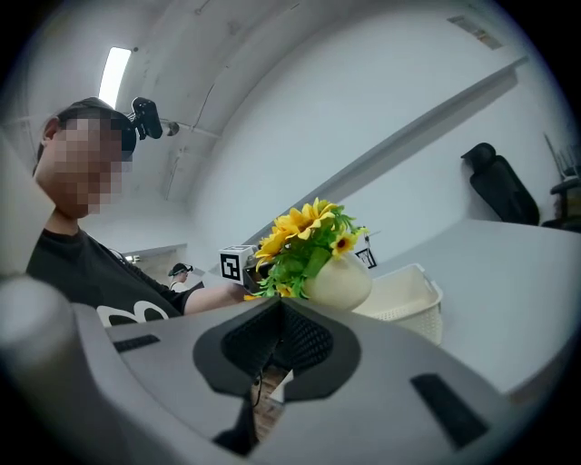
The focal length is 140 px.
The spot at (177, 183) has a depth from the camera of 192 cm.
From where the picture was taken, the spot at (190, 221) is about 233 cm away.
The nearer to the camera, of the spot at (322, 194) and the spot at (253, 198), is the spot at (322, 194).
